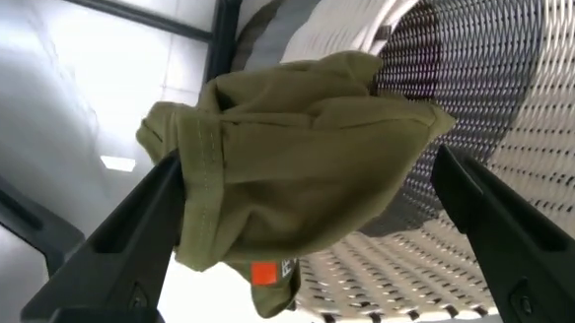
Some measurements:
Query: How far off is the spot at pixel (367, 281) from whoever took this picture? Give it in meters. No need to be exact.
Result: 0.27 m
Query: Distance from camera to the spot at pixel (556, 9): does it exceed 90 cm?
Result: no
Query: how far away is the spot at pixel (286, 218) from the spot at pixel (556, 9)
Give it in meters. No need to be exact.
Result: 0.52 m
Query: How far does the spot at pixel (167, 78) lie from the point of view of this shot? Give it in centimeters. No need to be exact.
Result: 53 cm
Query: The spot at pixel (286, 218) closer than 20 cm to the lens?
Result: yes
